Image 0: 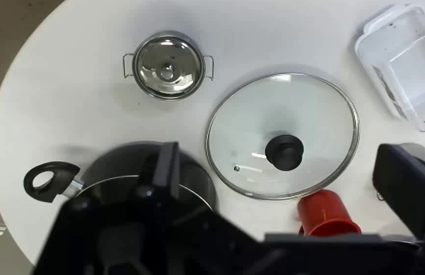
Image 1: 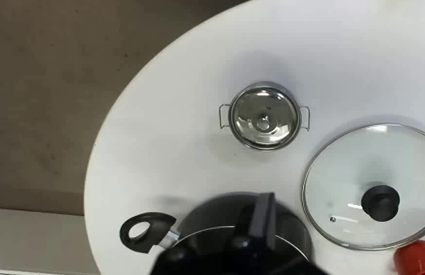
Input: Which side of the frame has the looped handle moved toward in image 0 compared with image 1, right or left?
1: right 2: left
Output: 2: left
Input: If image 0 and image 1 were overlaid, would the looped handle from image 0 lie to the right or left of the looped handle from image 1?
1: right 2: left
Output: 2: left
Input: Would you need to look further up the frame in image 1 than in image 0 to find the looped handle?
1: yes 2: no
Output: 2: no
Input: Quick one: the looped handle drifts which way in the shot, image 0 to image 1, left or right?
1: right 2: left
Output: 1: right
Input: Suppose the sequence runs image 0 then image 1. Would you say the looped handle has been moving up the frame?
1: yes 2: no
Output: 2: no
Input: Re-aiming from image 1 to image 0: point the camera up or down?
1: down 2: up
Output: 1: down
